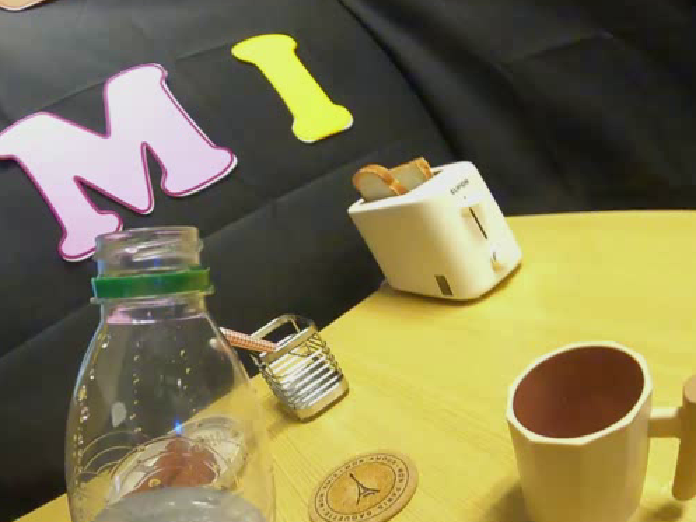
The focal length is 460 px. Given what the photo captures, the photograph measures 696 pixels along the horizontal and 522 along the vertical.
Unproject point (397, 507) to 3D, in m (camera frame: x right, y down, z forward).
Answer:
(0.046, 0.183, 0.269)

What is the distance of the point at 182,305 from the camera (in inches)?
4.05

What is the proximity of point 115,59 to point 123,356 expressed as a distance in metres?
0.825

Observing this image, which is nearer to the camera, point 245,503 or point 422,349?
point 245,503

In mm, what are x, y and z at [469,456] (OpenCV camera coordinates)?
(99, 153, 302)

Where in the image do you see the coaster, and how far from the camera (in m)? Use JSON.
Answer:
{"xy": [363, 490], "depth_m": 0.299}

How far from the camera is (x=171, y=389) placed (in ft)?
0.309

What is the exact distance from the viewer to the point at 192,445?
9.2 cm

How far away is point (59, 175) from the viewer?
596mm

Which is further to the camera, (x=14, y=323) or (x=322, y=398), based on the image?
(x=14, y=323)

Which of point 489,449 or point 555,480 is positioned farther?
point 489,449

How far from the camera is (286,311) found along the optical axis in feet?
2.473

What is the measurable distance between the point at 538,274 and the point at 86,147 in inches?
27.10

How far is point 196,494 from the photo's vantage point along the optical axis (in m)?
0.089

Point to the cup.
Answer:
[580, 444]

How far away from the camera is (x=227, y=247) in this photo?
28.36 inches

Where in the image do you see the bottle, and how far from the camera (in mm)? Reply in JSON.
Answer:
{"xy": [172, 484], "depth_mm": 87}

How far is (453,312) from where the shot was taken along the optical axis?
0.569 metres

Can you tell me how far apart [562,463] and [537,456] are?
13 millimetres

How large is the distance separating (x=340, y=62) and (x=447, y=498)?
993mm

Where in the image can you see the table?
(682, 261)
